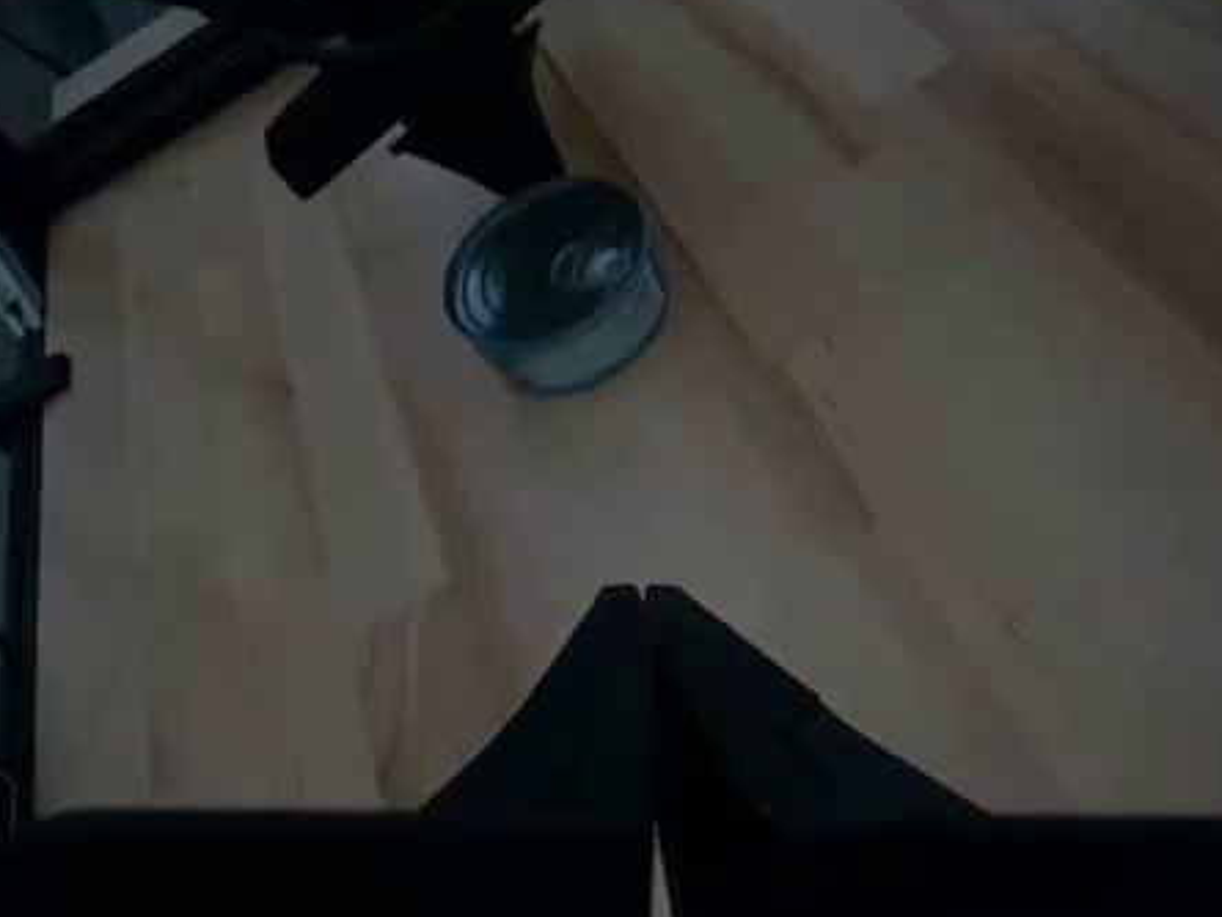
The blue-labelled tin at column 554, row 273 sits 34.5 cm from the camera.
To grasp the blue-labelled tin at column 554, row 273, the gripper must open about 8.2 cm.
